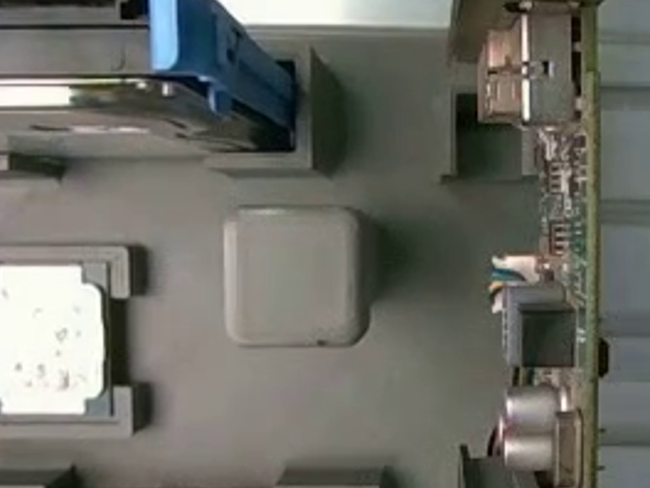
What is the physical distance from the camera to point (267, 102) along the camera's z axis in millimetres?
267

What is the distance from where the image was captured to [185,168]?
34.6 centimetres

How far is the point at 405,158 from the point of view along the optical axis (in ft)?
1.109

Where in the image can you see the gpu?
(579, 296)

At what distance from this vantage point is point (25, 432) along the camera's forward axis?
1.121 feet

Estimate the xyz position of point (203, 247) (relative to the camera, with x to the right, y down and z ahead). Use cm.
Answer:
(-4.1, 0.2, 34.6)

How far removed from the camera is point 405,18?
34.1 cm

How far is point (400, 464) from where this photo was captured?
1.113ft

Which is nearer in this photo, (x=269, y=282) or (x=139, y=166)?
(x=269, y=282)

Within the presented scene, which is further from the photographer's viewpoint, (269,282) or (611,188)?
(611,188)

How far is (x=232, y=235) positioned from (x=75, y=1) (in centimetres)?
5.4

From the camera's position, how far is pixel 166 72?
18.6 cm

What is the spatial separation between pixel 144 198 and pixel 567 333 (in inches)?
9.34

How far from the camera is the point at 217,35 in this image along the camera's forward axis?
19.6 centimetres

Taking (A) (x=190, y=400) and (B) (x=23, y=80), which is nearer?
(B) (x=23, y=80)

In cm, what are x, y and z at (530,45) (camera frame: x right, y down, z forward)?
(2.7, -2.6, 12.7)

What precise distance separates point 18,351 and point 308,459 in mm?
104

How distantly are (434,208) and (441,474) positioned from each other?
9.4 cm
